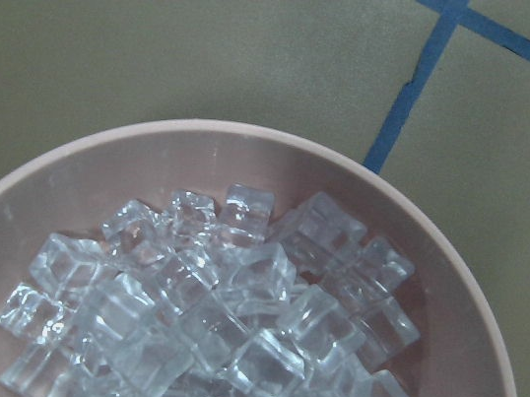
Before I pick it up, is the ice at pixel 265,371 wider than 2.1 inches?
no

